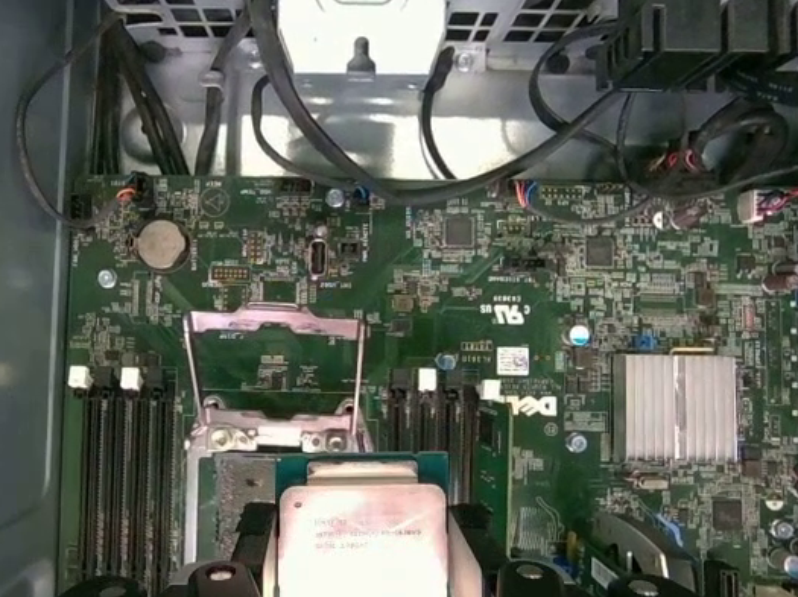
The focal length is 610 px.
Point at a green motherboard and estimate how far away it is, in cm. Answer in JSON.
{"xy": [503, 318], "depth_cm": 24.7}
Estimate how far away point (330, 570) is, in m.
0.15
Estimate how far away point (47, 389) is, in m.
0.24
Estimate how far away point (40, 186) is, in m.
0.23
